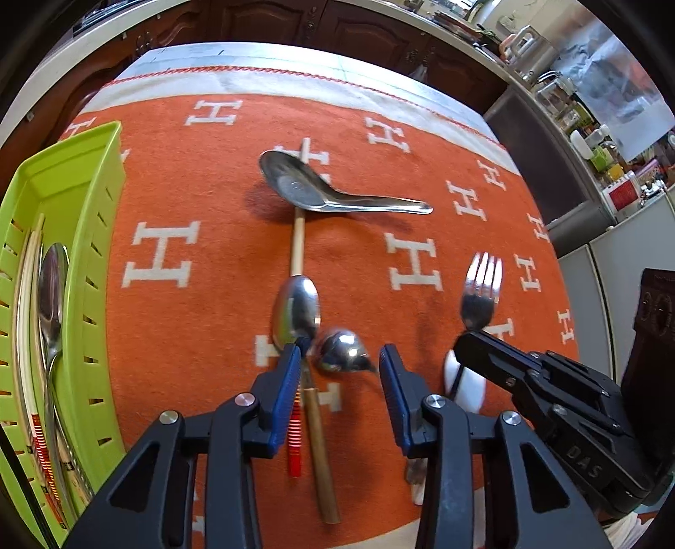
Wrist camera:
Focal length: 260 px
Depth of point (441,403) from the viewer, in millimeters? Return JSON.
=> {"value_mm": 75}
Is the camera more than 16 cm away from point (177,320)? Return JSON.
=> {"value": false}
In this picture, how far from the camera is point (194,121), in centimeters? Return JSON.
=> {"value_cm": 17.0}
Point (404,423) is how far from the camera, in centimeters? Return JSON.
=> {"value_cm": 7.1}
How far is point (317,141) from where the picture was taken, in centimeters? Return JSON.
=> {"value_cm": 20.1}
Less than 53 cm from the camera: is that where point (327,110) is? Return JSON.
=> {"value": true}
